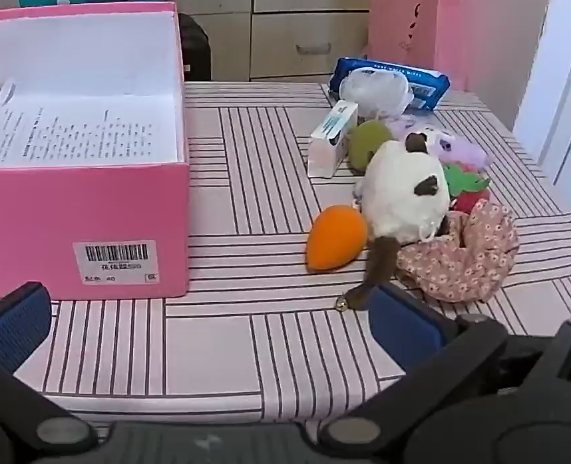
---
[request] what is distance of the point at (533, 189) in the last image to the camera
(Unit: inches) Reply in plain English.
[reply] The point at (533, 189) in the last image lies at roughly 18.6 inches from the camera.
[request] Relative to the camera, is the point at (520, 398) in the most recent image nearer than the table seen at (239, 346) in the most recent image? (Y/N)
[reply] Y
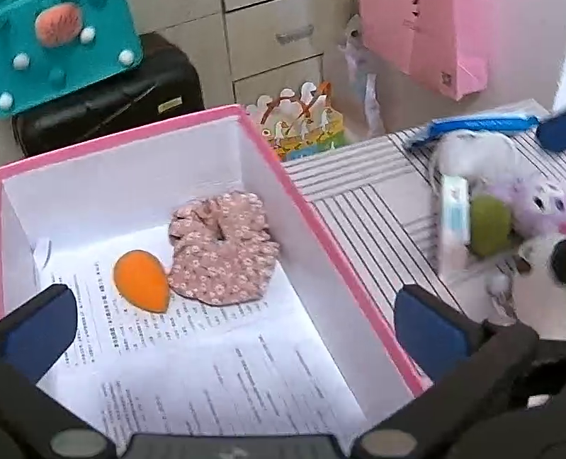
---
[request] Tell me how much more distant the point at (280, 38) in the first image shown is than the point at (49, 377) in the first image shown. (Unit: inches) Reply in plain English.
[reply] Measured from the camera, the point at (280, 38) in the first image shown sits behind the point at (49, 377) in the first image shown by 39.0 inches.
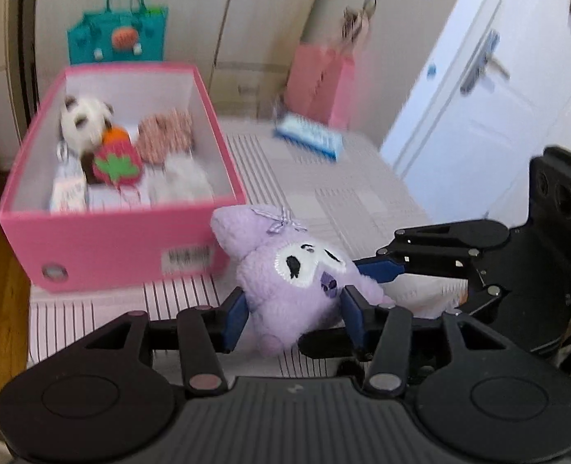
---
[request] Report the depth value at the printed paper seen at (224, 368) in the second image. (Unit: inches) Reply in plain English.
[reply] The camera is separated from the printed paper seen at (224, 368) in the second image by 14.8 inches.
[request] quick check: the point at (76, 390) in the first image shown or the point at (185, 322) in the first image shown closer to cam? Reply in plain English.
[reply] Between the point at (76, 390) in the first image shown and the point at (185, 322) in the first image shown, the one more in the foreground is the point at (76, 390) in the first image shown.
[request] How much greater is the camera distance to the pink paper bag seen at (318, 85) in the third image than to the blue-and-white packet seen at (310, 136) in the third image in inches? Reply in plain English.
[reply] The pink paper bag seen at (318, 85) in the third image is more remote from the camera than the blue-and-white packet seen at (310, 136) in the third image by 16.3 inches.
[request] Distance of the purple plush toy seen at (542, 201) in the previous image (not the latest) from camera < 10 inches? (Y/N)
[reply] N
